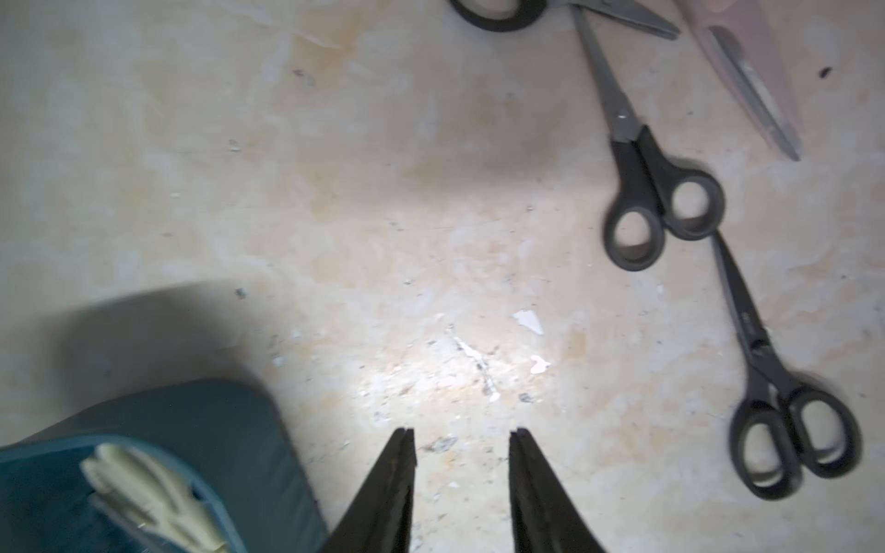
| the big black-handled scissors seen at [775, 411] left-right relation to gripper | right |
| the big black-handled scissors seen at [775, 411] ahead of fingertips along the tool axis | 3 in |
